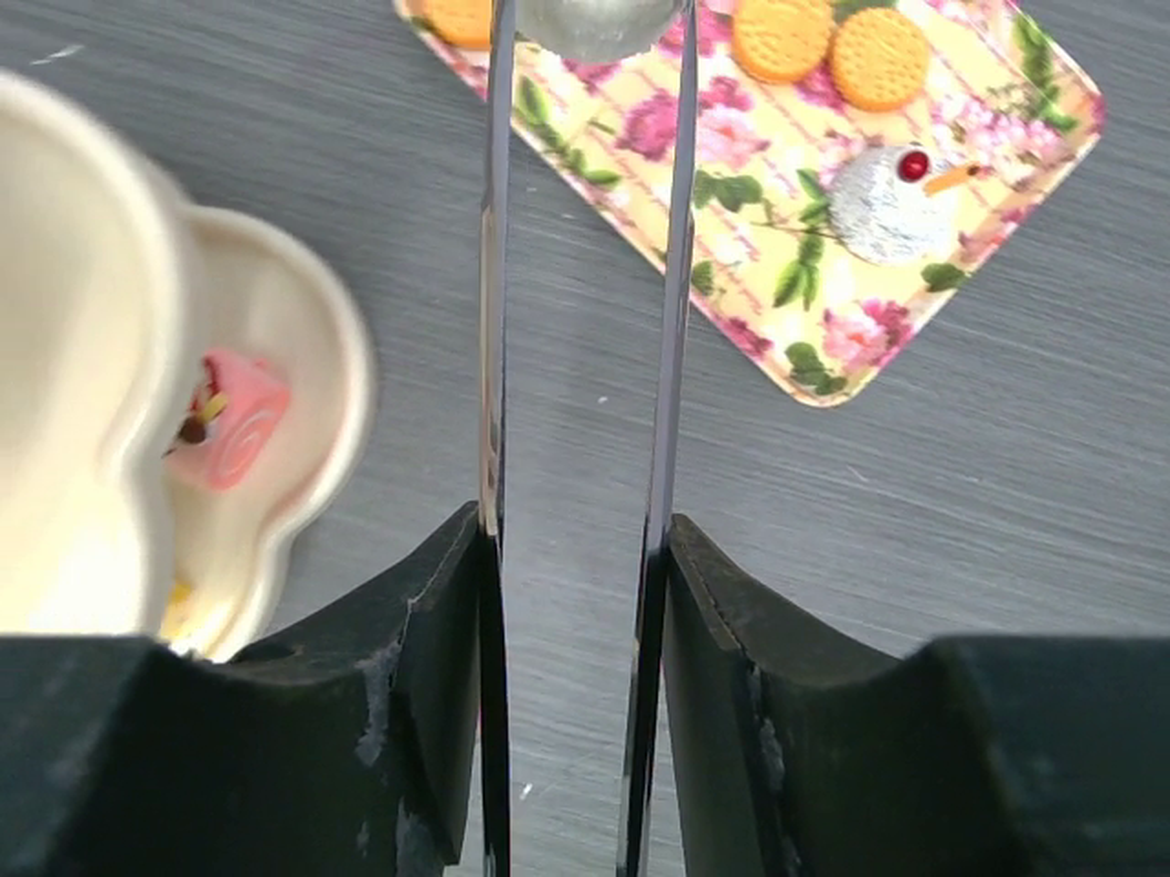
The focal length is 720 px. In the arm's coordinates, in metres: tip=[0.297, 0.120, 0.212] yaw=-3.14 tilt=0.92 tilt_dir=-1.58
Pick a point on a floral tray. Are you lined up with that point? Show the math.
Floral tray: pixel (810, 311)
Going straight down, the gripper lands at: (574, 491)
Gap right in the image ≈ 0.114 m
Gap up in the image ≈ 0.089 m
Image right, in the arm's axes = (cos(yaw), sin(yaw)) = (cos(-3.14), sin(-3.14)) = (-1.000, -0.002)
Image up, in the arm's axes = (-sin(yaw), cos(yaw)) = (0.002, -1.000)
Move = gap right × image right + gap up × image up = 0.114 × (-1.000, -0.002) + 0.089 × (0.002, -1.000) = (-0.114, -0.089) m
Goal = tip + move = (0.297, 0.120) + (-0.114, -0.089) = (0.183, 0.031) m
Distance to move = √((-0.114)² + (-0.089)²) = 0.145 m
Lined up (within 0.02 m)? 0.145 ≥ 0.02, so no
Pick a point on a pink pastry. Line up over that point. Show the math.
Pink pastry: pixel (238, 410)
Going straight down, the gripper lands at: (574, 491)
Gap right in the image ≈ -0.142 m
Gap up in the image ≈ 0.034 m
Image right, in the arm's axes = (cos(yaw), sin(yaw)) = (cos(-3.14), sin(-3.14)) = (-1.000, -0.002)
Image up, in the arm's axes = (-sin(yaw), cos(yaw)) = (0.002, -1.000)
Move = gap right × image right + gap up × image up = -0.142 × (-1.000, -0.002) + 0.034 × (0.002, -1.000) = (0.142, -0.034) m
Goal = tip + move = (0.297, 0.120) + (0.142, -0.034) = (0.439, 0.086) m
Distance to move = √(0.142² + (-0.034)²) = 0.146 m
Lined up before moving (within 0.02 m)? 0.146 ≥ 0.02, so no
